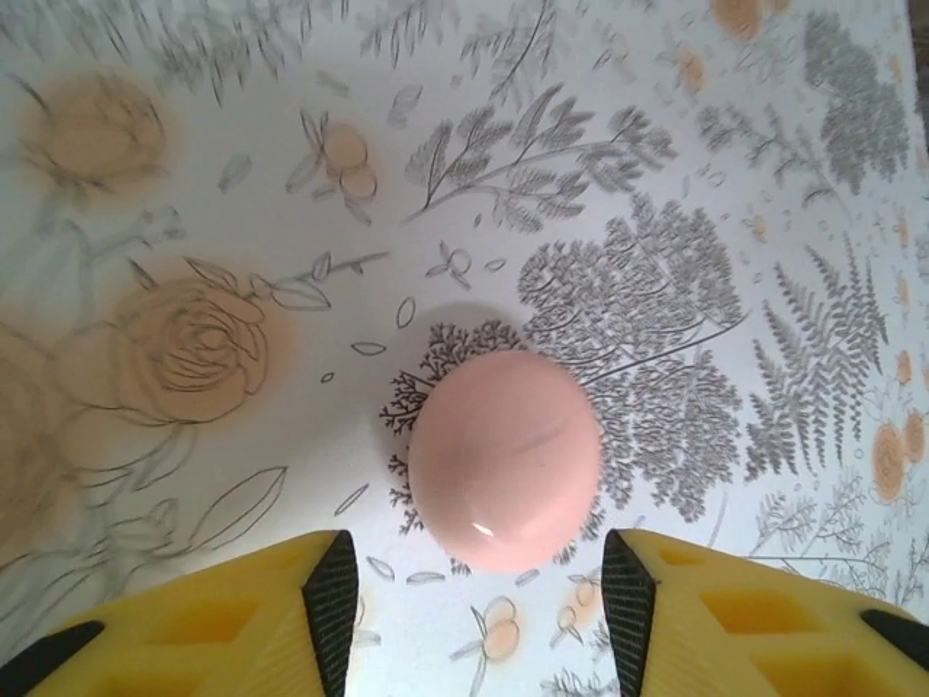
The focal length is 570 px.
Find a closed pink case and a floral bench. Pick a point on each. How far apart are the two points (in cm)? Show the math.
Closed pink case: at (507, 462), depth ≈ 11.9 cm
Floral bench: at (176, 174), depth ≈ 10.3 cm
Gap in the image plane ≈ 8.3 cm
Depth gap = 11.9 − 10.3 = 1.6 cm
Total distance = √(gap in the image plane² + depth gap²) = √(8.3² + 1.6²) = 8.5 cm
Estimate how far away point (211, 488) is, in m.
0.103
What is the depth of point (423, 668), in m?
0.126
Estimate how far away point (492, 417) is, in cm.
11.8
